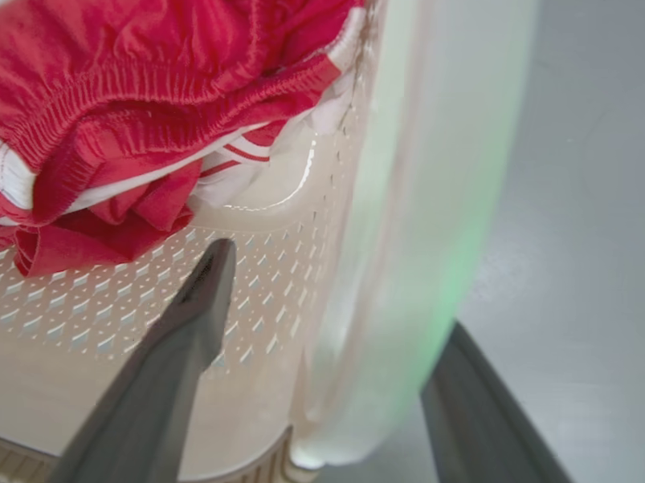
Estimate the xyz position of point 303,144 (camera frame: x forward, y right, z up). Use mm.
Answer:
(217, -11, 54)

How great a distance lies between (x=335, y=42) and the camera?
167 mm

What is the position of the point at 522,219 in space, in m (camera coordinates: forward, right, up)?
(0.236, 0.115, 0.013)

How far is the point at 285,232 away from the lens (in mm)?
226

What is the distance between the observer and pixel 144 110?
0.16 metres

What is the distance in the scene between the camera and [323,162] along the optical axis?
21.7 cm

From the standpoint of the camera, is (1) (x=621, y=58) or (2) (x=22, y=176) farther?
(1) (x=621, y=58)

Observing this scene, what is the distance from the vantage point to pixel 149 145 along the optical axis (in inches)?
6.49

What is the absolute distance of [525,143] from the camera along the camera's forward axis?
0.712 feet

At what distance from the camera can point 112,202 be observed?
0.20 metres

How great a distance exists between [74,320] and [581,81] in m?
0.28

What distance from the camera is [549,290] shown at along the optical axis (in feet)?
0.83

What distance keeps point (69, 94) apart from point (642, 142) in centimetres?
27.4

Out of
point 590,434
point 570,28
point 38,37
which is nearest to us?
point 38,37

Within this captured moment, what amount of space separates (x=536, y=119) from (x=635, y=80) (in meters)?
0.05

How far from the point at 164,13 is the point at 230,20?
0.086 ft

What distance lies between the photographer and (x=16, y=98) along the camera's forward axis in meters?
0.15

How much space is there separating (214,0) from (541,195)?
7.72 inches

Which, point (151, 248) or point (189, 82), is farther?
point (151, 248)

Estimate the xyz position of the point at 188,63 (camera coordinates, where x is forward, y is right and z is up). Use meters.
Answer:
(0.161, -0.057, 0.075)

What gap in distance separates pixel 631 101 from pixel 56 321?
302 mm

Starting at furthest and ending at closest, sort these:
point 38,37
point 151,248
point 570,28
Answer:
1. point 151,248
2. point 570,28
3. point 38,37

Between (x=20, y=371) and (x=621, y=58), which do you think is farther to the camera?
(x=621, y=58)
